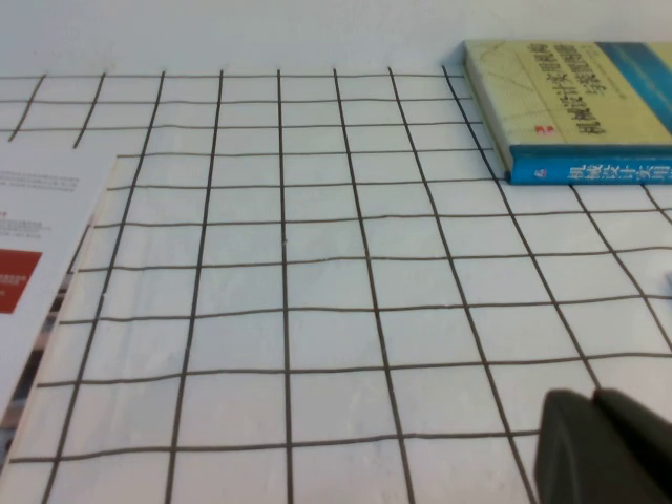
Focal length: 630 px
I want to know how far point x=594, y=359 is from point x=544, y=133. Use mm.

178

Between point x=563, y=65 and point x=437, y=316, how far is it, in mm?

286

depth from camera for point x=563, y=65
Use mm.

514

Which is nearer in depth, point x=603, y=484 or point x=594, y=359?

point x=603, y=484

Distance of point x=116, y=17 relative to point x=603, y=484, in mm?

523

Which is more close to camera, point x=544, y=133 or point x=437, y=316?

point x=437, y=316

Estimate the camera's range to point x=116, y=17. Use mm.

507

